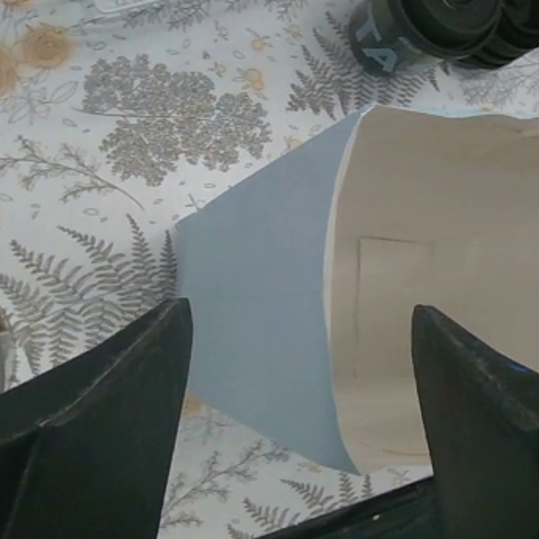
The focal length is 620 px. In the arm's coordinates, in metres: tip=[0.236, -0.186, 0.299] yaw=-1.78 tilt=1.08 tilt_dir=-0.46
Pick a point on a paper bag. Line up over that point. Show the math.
Paper bag: pixel (293, 339)
Where the gripper would land: (116, 326)
Error right in the picture: about 0.020 m
Error up in the picture: about -0.005 m
Picture right, in the arm's axes = (cos(yaw), sin(yaw)) = (cos(-1.78), sin(-1.78)) = (-0.208, -0.978)
Picture up, in the arm's axes = (-sin(yaw), cos(yaw)) = (0.978, -0.208)
Move = error right * picture right + error up * picture up = 0.020 * (-0.208, -0.978) + (-0.005) * (0.978, -0.208) = (-0.009, -0.019) m
New position = tip + move = (0.236, -0.186) + (-0.009, -0.019) = (0.227, -0.205) m
Distance to move = sqrt((-0.009)^2 + (-0.019)^2) = 0.021 m
Lined up before the move (within 0.02 m)? 0.021 >= 0.02, so no
